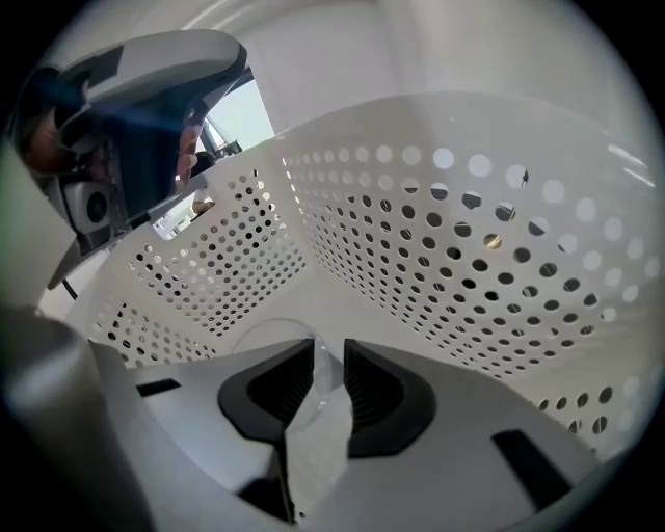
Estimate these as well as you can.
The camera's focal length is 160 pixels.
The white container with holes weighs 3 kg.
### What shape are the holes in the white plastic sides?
Round

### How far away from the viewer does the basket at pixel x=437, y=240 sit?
8.5 centimetres

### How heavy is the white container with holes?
It weighs 3 kg.

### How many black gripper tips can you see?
Two

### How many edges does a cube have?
A cube has twelve edges.

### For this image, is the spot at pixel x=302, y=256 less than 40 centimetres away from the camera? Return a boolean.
true

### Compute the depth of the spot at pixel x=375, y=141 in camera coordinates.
7.8 centimetres

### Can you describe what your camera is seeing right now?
I'm looking into a white plastic container with rows of holes in its sides. My two gripper fingers with black tips are in front, with something clear and curved between them. At the upper left there is a grey and dark device, with a bright area behind it.

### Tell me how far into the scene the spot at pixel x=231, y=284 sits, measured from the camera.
20.7 centimetres

